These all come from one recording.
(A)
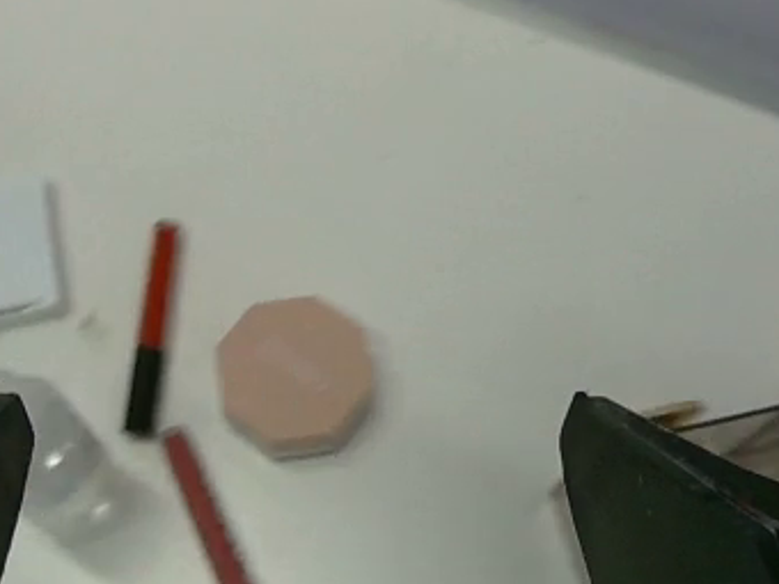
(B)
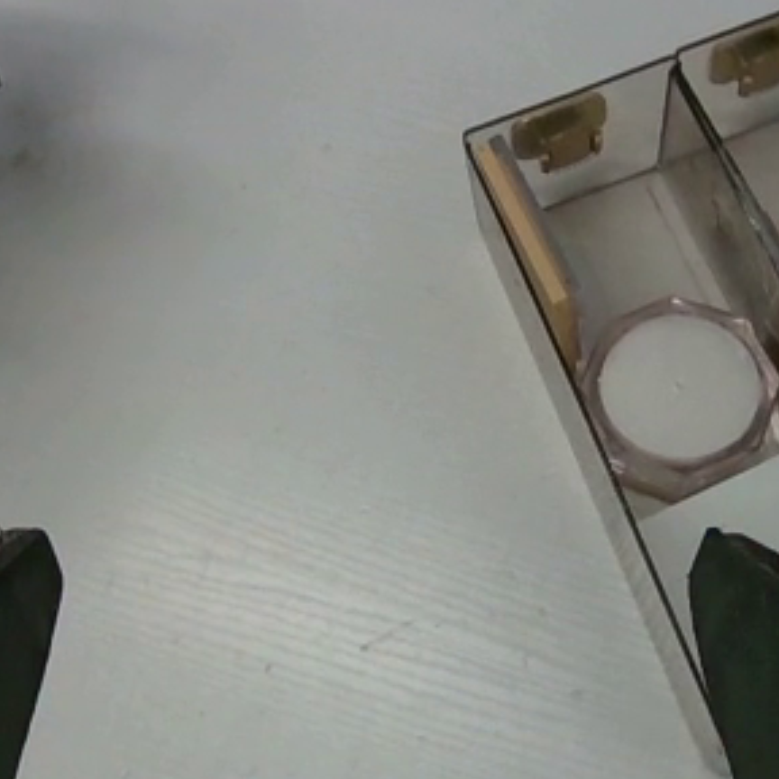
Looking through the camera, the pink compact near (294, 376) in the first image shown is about thirty-seven centimetres away.
